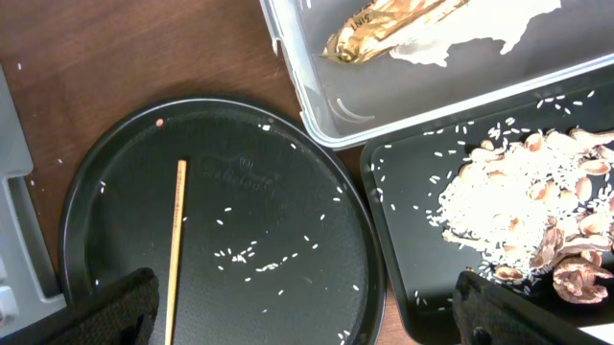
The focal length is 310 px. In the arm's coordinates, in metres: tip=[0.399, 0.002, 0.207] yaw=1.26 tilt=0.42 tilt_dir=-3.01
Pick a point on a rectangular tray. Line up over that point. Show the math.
Rectangular tray: pixel (395, 94)
Spot straight below the gripper: (346, 197)
Error right in the picture ~ 0.043 m
Error up in the picture ~ 0.097 m
Picture right, in the arm's axes = (cos(yaw), sin(yaw)) = (cos(1.26), sin(1.26)) = (0.306, 0.952)
Picture up, in the arm's axes = (-sin(yaw), cos(yaw)) = (-0.952, 0.306)
Move = error right * picture right + error up * picture up = 0.043 * (0.306, 0.952) + 0.097 * (-0.952, 0.306) = (-0.079, 0.071) m
New position = tip + move = (0.399, 0.002) + (-0.079, 0.071) = (0.320, 0.073) m
Distance to move = sqrt((-0.079)**2 + 0.071**2) = 0.106 m
Lined up already (within 0.02 m)? 0.106 >= 0.02, so no
